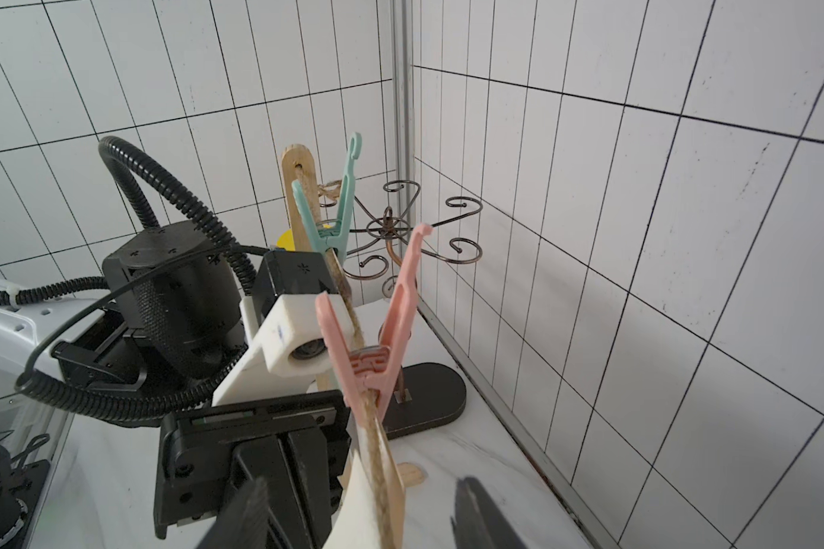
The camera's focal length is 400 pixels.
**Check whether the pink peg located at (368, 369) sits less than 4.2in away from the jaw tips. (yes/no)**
Yes.

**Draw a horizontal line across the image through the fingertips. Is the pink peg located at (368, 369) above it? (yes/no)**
Yes.

